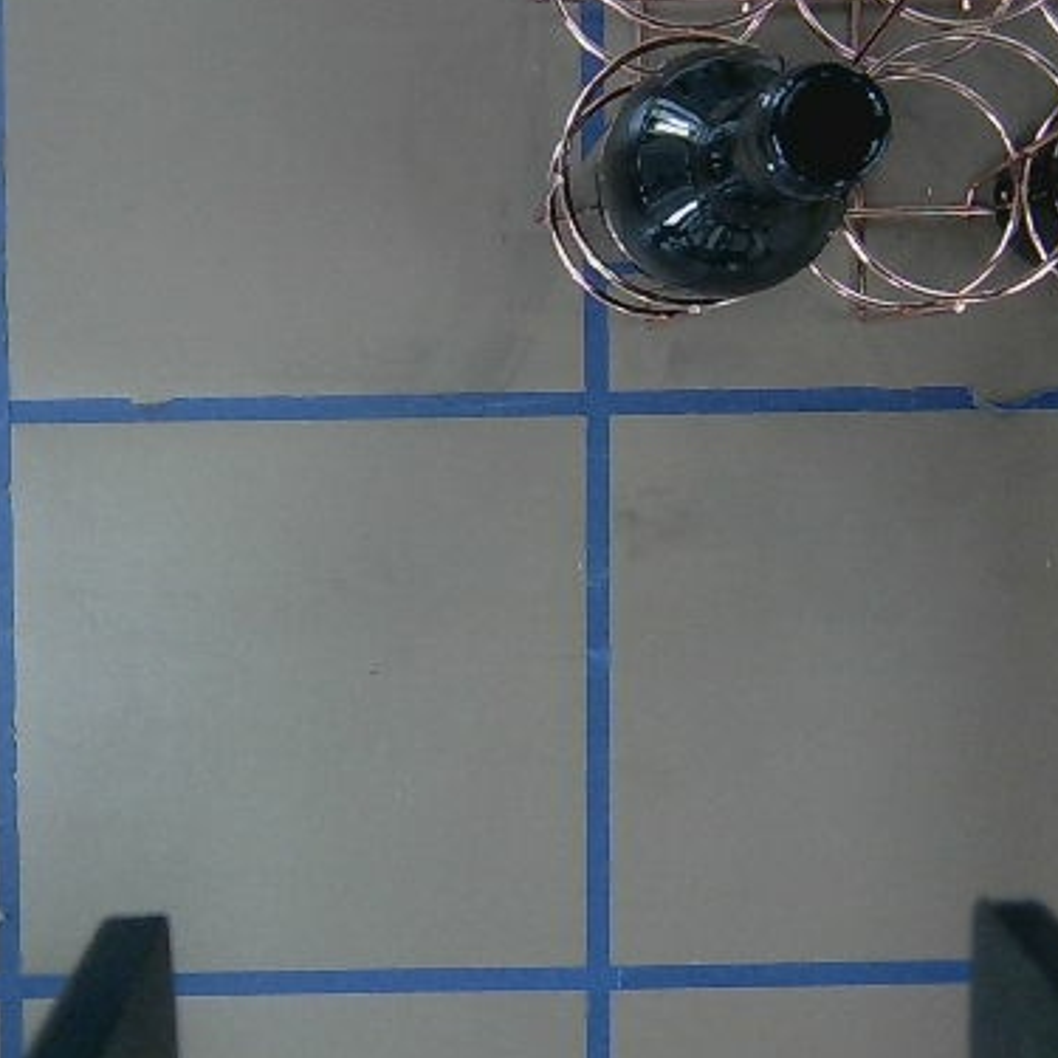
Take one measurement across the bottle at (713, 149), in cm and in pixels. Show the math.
True span ≈ 7.0 cm
Opposite edges: (627, 96), (836, 225)
Span in the image = √((836 - 627)² + (225 - 96)²) = 246 px
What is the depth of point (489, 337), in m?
0.534
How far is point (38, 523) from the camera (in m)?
0.536
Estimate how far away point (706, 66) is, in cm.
37.0
